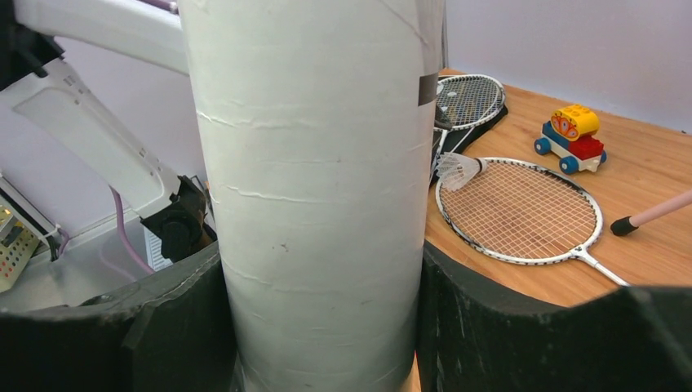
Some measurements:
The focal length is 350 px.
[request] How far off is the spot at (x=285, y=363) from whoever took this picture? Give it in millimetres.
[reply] Looks like 91 mm.
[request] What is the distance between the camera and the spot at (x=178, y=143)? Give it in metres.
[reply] Estimated at 0.756 m.
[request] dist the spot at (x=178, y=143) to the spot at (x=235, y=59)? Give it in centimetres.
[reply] Approximately 77.1 cm.
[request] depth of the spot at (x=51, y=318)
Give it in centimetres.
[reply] Around 4.6 cm.
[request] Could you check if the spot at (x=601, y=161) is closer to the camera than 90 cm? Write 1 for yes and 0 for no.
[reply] 1
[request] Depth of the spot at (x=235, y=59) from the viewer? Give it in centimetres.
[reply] I'd estimate 6.7 cm.
